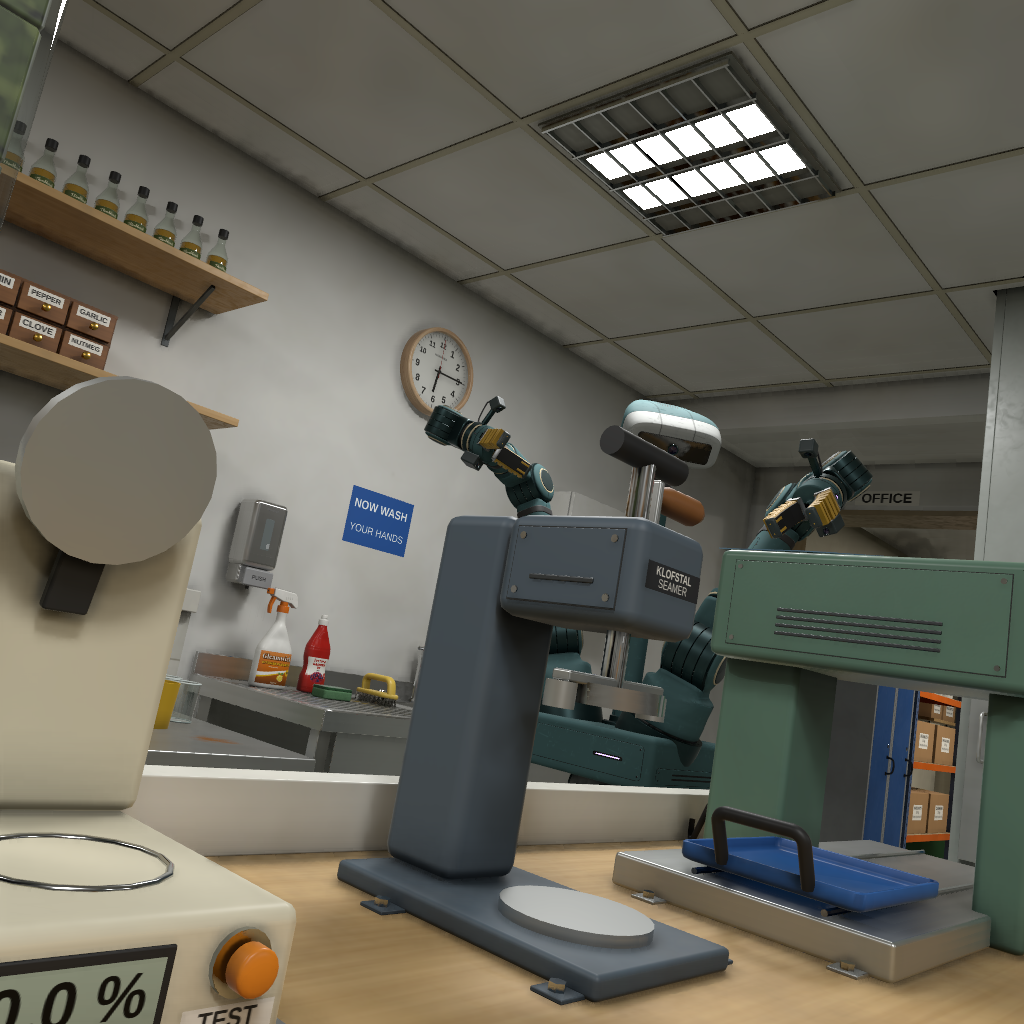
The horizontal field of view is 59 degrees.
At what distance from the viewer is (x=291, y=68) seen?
6.959 feet

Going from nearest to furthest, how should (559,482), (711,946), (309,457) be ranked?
(711,946), (309,457), (559,482)

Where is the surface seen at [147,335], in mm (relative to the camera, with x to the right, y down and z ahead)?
(-951, -461, 2337)

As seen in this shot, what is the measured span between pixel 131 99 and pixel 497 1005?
2.446m

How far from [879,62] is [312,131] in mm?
1396

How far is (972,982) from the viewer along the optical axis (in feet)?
2.357

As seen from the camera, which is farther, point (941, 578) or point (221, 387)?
point (221, 387)

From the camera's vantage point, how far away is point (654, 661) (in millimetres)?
4082

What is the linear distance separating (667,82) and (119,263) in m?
1.378

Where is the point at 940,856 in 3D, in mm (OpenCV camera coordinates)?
(2819, 2267, 5893)

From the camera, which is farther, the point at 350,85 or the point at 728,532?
the point at 728,532

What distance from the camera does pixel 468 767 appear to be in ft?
2.234

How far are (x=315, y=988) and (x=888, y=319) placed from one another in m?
2.852

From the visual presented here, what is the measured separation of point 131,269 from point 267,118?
53.4 centimetres

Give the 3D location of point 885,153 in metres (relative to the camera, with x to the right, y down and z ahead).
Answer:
(0.852, -0.818, 2.044)

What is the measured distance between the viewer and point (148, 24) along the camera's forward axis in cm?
205.4

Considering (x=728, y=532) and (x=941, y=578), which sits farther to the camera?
(x=728, y=532)

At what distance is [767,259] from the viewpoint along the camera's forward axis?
102.90 inches

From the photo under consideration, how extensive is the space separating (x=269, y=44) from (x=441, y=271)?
43.83 inches

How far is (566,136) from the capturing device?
217.4 centimetres

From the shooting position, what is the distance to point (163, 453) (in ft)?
1.574

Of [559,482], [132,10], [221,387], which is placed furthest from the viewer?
[559,482]

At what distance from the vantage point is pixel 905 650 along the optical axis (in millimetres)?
929
